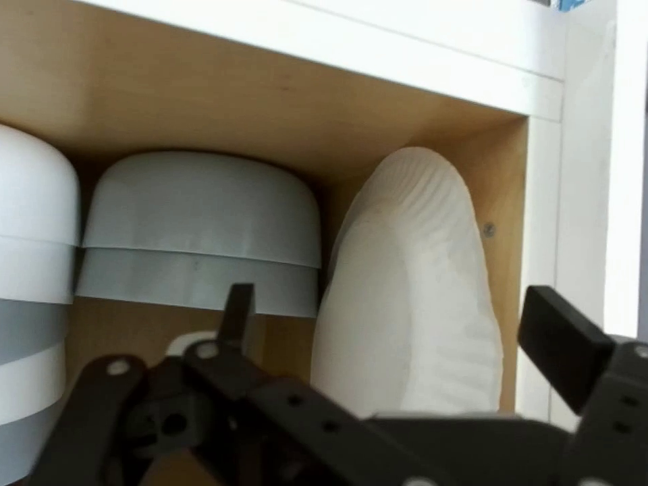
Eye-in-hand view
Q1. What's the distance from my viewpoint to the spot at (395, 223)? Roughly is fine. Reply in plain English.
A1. About 24 cm.

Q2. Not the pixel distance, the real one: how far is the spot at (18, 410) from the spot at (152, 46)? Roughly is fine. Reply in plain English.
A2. Estimated: 22 cm.

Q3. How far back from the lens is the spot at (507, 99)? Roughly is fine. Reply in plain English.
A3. It's roughly 22 cm from the lens.

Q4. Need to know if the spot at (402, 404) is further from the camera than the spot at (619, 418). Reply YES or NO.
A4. YES

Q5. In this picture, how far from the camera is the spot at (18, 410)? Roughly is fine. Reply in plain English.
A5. Close to 27 cm.

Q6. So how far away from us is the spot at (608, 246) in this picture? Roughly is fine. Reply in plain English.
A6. Roughly 19 cm.

